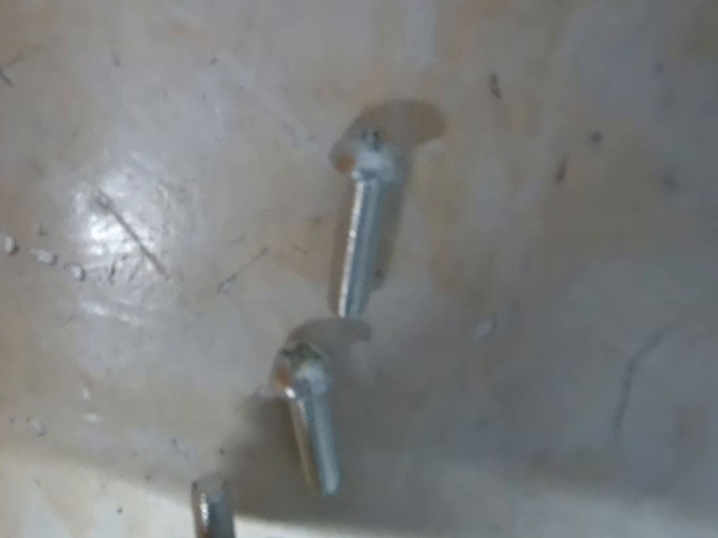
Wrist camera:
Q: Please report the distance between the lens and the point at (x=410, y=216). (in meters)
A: Approximately 0.087 m.
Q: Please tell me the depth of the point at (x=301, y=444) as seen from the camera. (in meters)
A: Approximately 0.099 m.
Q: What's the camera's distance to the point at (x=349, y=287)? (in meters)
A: Approximately 0.090 m.
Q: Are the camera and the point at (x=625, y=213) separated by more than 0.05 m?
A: Yes.
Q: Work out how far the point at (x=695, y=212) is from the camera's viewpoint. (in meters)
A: Approximately 0.090 m.
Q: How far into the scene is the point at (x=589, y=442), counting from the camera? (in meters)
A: Approximately 0.103 m.
